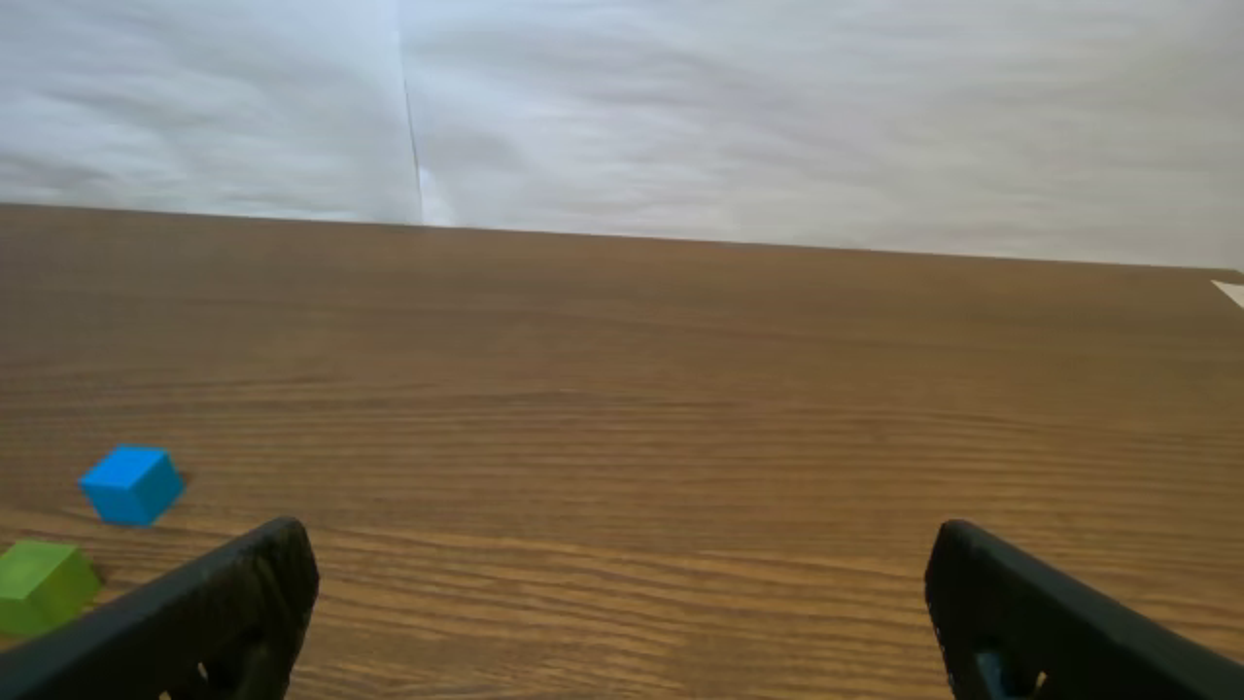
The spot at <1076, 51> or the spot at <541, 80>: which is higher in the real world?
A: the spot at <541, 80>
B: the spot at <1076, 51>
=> B
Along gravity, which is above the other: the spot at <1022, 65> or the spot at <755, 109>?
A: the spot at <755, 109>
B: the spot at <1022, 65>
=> B
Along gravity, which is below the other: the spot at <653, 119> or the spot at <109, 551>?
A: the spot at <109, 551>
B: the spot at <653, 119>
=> A
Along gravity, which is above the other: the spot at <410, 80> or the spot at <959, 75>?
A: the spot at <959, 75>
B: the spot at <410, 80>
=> A
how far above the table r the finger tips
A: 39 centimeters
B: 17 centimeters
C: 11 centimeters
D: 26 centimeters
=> B
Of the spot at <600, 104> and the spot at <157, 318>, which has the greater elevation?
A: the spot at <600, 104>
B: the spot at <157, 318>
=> A
